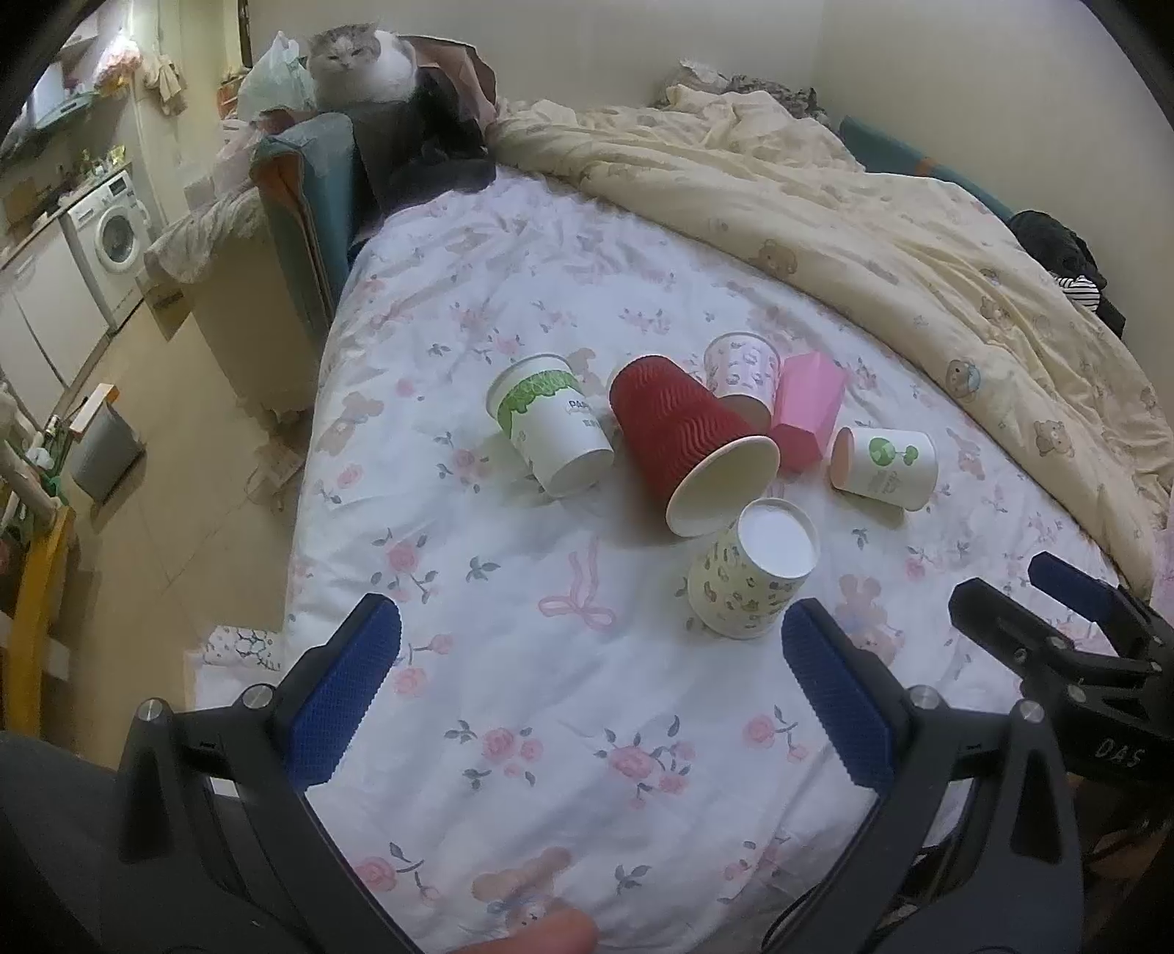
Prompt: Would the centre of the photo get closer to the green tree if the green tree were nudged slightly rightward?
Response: no

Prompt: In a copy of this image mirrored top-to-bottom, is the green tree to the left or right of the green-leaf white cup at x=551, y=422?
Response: right

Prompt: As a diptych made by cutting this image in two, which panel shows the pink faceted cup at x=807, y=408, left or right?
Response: right

